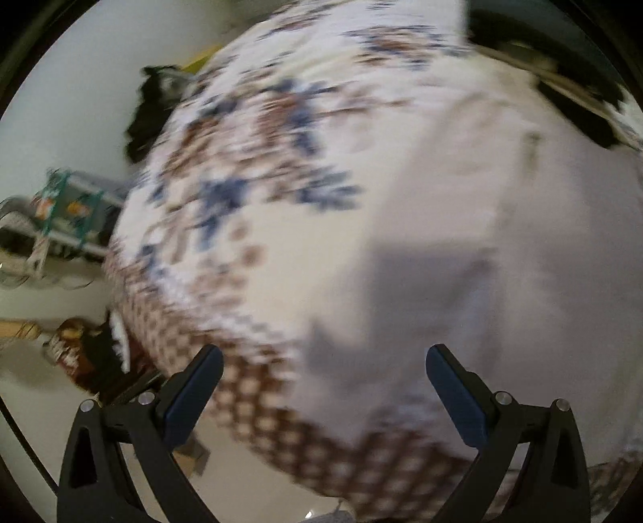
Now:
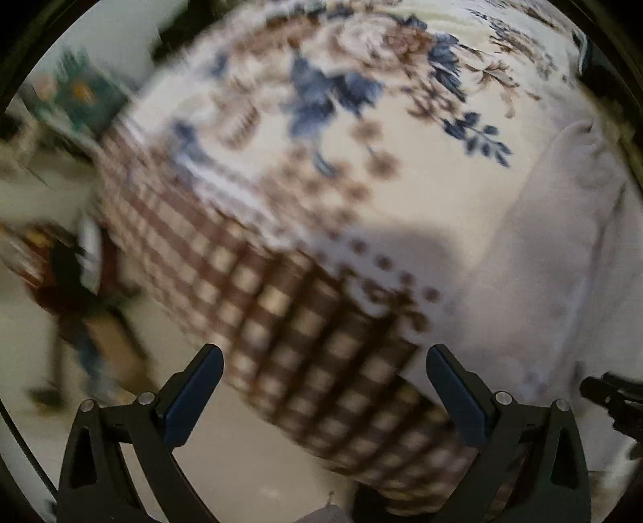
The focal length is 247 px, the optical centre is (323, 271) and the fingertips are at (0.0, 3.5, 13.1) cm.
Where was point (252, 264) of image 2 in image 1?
[196, 341]
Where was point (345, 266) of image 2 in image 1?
[237, 335]
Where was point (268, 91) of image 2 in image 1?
[189, 209]
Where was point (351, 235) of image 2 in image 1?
[238, 313]
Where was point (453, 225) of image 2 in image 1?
[304, 287]
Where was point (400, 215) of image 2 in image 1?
[266, 291]
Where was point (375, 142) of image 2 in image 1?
[246, 238]
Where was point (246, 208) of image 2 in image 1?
[187, 304]
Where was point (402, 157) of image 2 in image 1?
[264, 244]
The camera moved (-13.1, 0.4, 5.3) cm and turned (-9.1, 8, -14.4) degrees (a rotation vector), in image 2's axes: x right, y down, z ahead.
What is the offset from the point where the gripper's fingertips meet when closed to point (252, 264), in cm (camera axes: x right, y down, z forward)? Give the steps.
Same point in image 1: (196, 341)
Lens distortion: too large to triangulate
Estimated depth ≈ 16.8 cm
Right of the camera ≈ -5.0 cm
Down from the camera ≈ -0.5 cm
Offset = (right, down, depth) − fingertips = (-5.0, -0.5, 16.8) − (0.0, 3.5, 13.1) = (-5.0, -4.0, 3.7) cm
Would closing now pinch that exact spot? no
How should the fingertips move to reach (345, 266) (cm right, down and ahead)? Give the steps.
Same point in image 1: (237, 335)
Lens distortion: small
With the camera's turn undone = (237, 335) rotated by (9.1, -8, 14.4) degrees = (190, 269)
Disparity in x = 190 − 345 = -155 px
Pixels from centre = 190 − 323 = -133 px
Depth = (focal length × move right − pixels from centre × move ahead) / disparity = (247 × (-13.1) − (-133) × 5.3) / (-155) = (-3235.7 − (-704.9)) / (-155) = -2530.8 / (-155) = 16.3 cm
Right of the camera = (x − centre x) × depth / focal length = (345 − 323) × 16.3 / 247 = 1.5 cm
Down from the camera = (y − centre y) × depth / focal length = (266 − 271) × 16.3 / 247 = -0.3 cm
Offset = (right, down, depth) − fingertips = (1.5, -0.3, 16.3) − (0.0, 3.5, 13.1) = (1.5, -3.8, 3.2) cm
Would closing now pinch that exact spot? no
